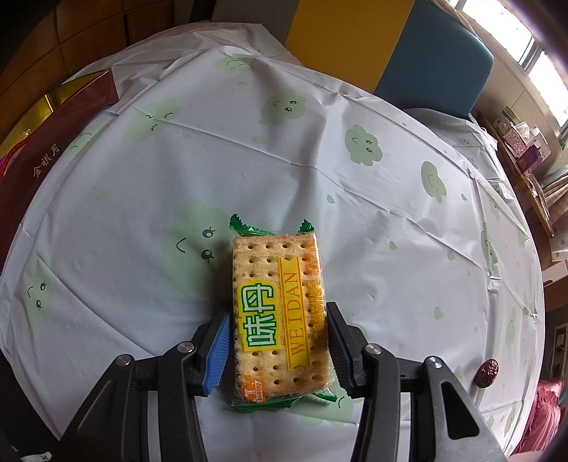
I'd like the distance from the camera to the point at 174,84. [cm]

17.8 cm.

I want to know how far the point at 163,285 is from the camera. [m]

0.114 m.

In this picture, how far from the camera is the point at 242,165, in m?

0.155 m.

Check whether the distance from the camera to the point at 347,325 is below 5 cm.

No.

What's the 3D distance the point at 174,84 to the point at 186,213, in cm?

18.3 cm.

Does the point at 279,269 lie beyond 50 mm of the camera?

Yes.

